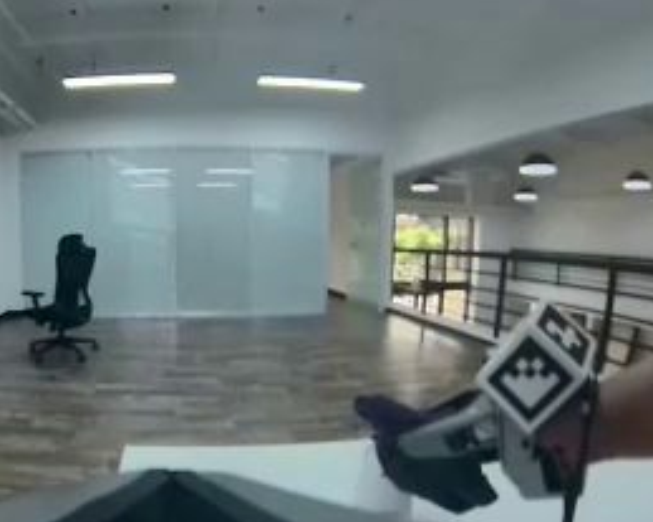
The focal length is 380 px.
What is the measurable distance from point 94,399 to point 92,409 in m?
0.129

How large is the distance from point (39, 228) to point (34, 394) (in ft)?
9.185

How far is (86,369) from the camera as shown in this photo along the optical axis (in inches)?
94.42

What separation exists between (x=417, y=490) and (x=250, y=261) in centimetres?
452.0

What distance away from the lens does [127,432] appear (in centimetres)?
170.8

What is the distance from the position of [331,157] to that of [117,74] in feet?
9.835

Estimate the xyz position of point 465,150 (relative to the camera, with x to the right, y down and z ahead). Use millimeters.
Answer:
(1571, -1202, 4462)

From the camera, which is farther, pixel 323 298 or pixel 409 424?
pixel 323 298

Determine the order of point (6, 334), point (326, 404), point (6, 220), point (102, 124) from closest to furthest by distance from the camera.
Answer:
point (326, 404)
point (6, 334)
point (6, 220)
point (102, 124)

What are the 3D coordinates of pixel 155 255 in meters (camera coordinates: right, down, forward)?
(-2.023, -0.084, 4.281)

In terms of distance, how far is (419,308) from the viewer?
5.315m

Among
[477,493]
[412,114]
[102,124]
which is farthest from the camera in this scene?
[412,114]

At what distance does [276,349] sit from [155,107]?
10.796 feet

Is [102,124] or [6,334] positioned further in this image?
[102,124]

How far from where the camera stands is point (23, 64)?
125.59 inches

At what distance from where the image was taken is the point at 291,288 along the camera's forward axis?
499.4 centimetres

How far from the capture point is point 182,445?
1.708 m

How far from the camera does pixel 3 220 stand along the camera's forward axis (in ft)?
10.947

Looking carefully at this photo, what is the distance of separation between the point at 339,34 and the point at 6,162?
4.268 metres

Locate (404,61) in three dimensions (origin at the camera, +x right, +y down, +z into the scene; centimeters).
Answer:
(113.0, -251.5, 497.6)

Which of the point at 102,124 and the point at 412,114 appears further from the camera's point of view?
the point at 412,114

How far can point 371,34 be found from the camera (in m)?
4.401

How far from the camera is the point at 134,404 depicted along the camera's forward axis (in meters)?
2.014
